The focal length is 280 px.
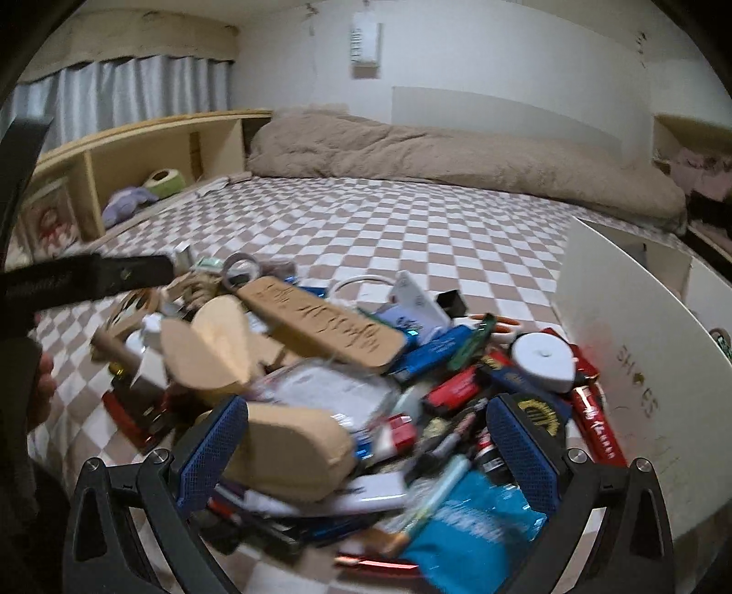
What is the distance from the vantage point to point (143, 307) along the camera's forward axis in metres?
0.22

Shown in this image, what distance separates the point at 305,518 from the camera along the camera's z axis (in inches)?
4.43

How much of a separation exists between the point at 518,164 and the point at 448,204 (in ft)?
1.35

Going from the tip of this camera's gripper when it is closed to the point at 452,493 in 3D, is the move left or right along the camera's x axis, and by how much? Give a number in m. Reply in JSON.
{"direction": "right", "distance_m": 0.041}

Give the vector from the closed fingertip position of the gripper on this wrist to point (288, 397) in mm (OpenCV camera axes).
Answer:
(-44, 8, 15)

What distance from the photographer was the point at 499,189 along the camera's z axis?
32.35 inches

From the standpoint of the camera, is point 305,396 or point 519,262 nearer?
point 305,396

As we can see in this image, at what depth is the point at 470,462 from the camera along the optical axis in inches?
5.24

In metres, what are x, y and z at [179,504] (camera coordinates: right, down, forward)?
(-0.051, 0.051, 0.050)

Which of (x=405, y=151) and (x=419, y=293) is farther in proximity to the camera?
(x=405, y=151)

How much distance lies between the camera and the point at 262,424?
0.11 meters

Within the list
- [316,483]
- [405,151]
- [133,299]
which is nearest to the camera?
[316,483]

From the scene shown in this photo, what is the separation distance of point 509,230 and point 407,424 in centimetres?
50.9

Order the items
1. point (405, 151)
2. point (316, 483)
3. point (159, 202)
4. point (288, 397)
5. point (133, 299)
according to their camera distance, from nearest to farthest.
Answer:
1. point (316, 483)
2. point (288, 397)
3. point (133, 299)
4. point (159, 202)
5. point (405, 151)

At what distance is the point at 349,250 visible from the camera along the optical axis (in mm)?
420

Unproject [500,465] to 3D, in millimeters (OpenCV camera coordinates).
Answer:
(73, 84, 129)

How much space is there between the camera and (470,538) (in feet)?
0.28

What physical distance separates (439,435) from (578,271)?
0.23 m

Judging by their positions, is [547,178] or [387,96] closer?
[547,178]

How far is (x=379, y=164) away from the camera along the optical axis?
0.90 m

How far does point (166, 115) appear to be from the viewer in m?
0.74

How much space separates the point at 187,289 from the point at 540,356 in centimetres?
33.6

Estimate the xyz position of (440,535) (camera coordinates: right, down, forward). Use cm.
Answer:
(3.2, 9.7, 9.3)

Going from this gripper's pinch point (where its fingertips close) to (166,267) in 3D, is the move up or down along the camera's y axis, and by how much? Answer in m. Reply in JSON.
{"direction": "up", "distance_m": 0.062}

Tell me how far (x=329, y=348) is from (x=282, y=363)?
4.0cm

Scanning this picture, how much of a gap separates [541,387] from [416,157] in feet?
3.07

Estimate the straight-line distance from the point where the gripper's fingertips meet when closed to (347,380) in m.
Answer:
0.05
